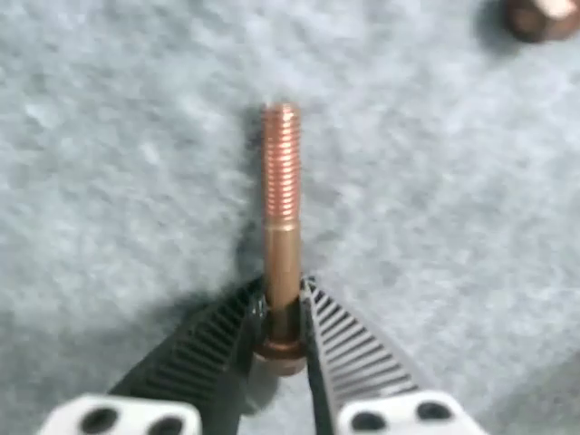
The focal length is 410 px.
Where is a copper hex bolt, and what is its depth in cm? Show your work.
Position in the image: (281, 349)
Edge pixels: (275, 104), (281, 374)
Size in pixels = √((281 − 275)² + (374 − 104)²) = 270 px
True size ≈ 7.9 cm
Distance = focal length × true size / size in pixels = 410 × 7.9 / 270 = 12.0 cm
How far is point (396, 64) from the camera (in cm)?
11.8
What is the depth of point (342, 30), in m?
0.112
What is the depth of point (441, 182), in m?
0.138
